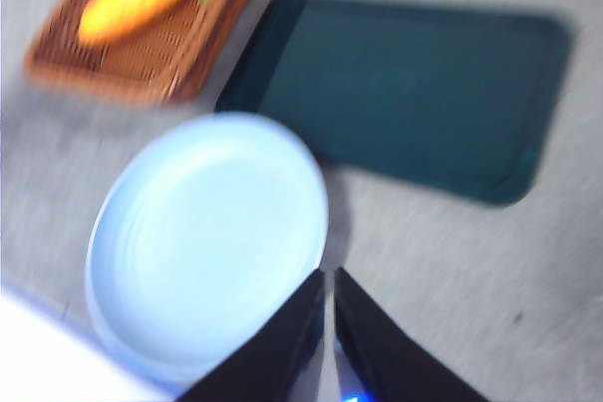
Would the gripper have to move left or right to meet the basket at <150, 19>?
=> From what I can see, left.
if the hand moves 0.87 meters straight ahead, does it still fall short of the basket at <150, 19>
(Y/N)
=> N
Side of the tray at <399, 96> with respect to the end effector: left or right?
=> That's right.
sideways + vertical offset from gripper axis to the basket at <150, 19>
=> It's 0.188 meters to the left and 0.051 meters up in the gripper's frame.
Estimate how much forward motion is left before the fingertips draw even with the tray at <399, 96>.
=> That'd be 0.247 meters.
